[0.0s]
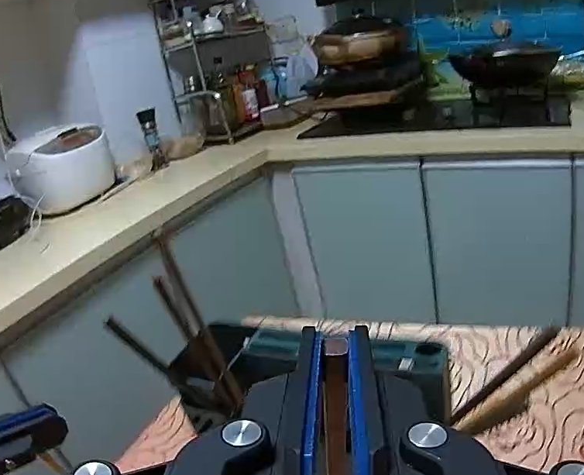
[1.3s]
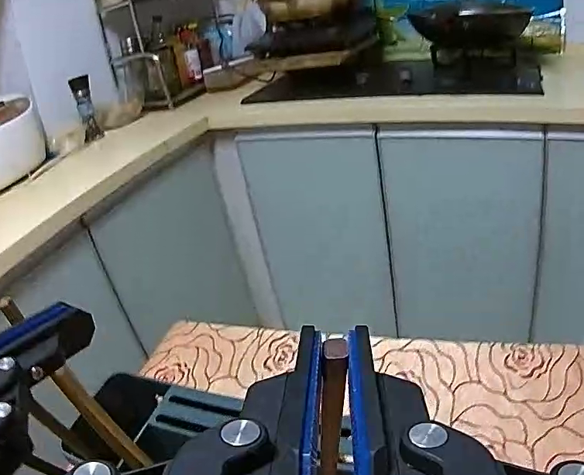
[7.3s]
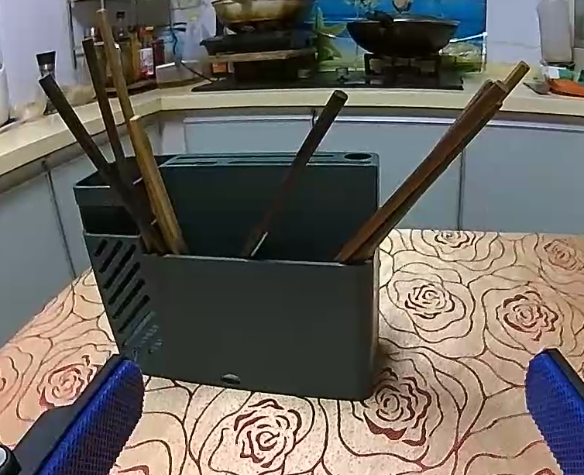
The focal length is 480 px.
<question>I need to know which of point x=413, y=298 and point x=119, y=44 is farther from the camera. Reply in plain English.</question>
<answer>Point x=119, y=44 sits farther back.</answer>
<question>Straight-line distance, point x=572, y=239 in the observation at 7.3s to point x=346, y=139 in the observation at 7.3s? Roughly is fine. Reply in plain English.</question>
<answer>0.70 metres</answer>
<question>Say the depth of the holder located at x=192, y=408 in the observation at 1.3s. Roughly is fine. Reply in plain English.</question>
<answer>Approximately 0.27 metres.</answer>
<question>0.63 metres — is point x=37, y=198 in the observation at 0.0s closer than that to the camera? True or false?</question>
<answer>False.</answer>
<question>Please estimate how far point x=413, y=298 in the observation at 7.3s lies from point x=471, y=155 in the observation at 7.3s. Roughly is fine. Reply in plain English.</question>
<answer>Approximately 0.73 metres.</answer>
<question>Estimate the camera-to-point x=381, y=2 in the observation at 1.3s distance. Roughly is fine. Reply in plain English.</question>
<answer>1.35 metres.</answer>
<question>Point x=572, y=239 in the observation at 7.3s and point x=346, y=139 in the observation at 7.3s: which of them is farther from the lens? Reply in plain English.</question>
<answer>Point x=346, y=139 in the observation at 7.3s, I'd say.</answer>
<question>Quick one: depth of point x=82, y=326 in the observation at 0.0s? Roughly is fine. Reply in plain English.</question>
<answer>Estimated at 0.84 metres.</answer>
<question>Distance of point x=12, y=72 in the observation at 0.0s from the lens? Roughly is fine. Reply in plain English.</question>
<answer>Point x=12, y=72 in the observation at 0.0s sits about 1.25 metres away.</answer>
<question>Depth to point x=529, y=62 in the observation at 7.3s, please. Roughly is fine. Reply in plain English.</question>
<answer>Estimated at 1.40 metres.</answer>
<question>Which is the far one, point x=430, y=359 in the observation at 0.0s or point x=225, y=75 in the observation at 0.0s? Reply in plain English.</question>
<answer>Farther: point x=225, y=75 in the observation at 0.0s</answer>
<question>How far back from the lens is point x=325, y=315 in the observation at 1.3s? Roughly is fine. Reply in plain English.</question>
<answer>About 1.37 metres from the camera.</answer>
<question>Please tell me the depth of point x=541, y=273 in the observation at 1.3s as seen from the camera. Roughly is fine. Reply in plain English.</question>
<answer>It's about 1.00 metres away.</answer>
